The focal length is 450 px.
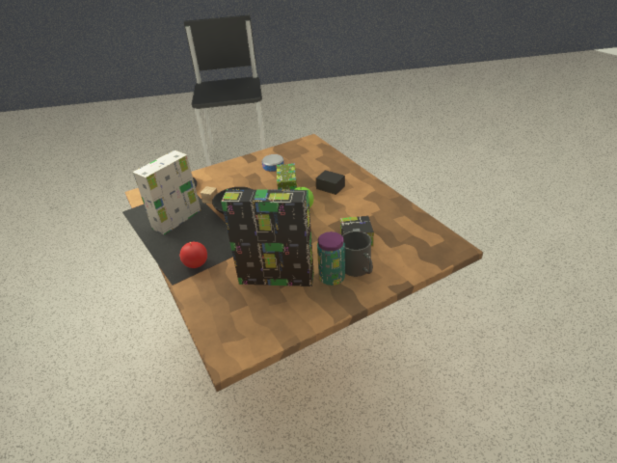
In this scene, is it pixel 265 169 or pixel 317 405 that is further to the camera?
pixel 265 169

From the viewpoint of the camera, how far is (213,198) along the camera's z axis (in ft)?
5.016

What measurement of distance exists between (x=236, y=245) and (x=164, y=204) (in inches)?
15.18

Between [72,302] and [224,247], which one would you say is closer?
[224,247]

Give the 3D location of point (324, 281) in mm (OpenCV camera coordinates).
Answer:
(43, 135, 1220)

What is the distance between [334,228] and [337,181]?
0.210 meters

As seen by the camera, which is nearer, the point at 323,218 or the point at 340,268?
the point at 340,268

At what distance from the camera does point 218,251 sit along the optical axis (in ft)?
4.504

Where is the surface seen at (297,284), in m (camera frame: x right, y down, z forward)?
(-0.030, 0.144, 1.228)

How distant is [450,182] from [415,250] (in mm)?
1547

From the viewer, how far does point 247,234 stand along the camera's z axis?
44.82 inches

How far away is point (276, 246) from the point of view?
3.781 ft

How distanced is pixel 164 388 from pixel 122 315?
474 millimetres

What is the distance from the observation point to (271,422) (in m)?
1.573

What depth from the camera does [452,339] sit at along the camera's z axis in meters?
1.808

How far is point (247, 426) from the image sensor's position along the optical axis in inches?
61.58

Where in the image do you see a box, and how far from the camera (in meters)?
[270,236], 1.135 meters

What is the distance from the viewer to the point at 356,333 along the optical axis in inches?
73.23

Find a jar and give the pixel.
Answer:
[331,258]
